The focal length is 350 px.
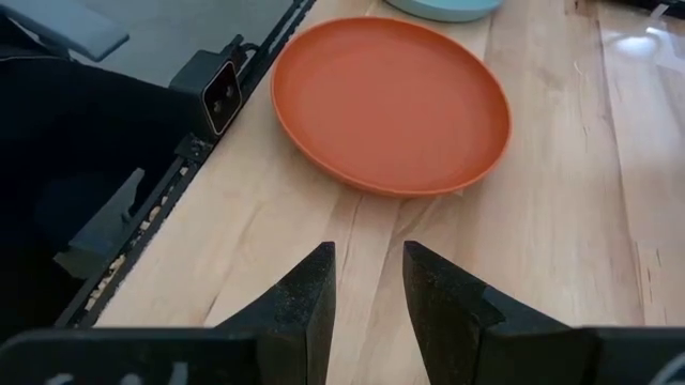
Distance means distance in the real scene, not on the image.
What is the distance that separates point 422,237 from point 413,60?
0.175 metres

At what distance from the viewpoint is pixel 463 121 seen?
295mm

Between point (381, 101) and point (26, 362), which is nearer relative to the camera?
point (26, 362)

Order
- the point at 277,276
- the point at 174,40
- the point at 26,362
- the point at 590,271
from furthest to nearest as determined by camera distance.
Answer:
the point at 174,40
the point at 590,271
the point at 277,276
the point at 26,362

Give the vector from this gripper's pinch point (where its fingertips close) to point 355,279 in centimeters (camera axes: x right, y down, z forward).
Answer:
(-0.1, 3.7, 11.5)

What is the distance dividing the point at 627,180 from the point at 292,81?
30.3 centimetres

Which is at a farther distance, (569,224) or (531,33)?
(531,33)

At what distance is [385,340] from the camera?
20.8cm

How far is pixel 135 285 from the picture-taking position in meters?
0.203

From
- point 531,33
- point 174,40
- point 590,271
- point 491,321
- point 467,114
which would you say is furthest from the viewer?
point 174,40

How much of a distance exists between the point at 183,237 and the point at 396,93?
0.208 m

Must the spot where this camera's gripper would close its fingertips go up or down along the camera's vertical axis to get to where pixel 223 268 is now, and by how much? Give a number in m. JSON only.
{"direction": "down", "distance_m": 0.028}

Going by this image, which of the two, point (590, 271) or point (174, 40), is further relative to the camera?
point (174, 40)

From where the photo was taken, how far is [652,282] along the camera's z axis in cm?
25.3

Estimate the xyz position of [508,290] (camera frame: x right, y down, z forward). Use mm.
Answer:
(114, 65, 235)

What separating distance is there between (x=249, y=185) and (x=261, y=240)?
0.143 ft

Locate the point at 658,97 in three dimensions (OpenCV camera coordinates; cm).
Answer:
(34.3, -10.5, 37.1)

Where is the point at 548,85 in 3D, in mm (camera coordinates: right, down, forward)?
(216, -114, 358)

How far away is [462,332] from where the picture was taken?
67mm

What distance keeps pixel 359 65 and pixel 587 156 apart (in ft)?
0.728

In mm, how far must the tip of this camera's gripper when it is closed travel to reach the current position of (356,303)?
118

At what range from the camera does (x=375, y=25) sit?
32.6cm

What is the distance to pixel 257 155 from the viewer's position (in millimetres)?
263

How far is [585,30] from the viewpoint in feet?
1.391

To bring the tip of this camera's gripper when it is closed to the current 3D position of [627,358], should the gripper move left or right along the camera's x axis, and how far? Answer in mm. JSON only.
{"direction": "right", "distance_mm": 19}

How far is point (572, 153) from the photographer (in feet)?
1.019

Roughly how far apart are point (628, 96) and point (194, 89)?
42.8 cm
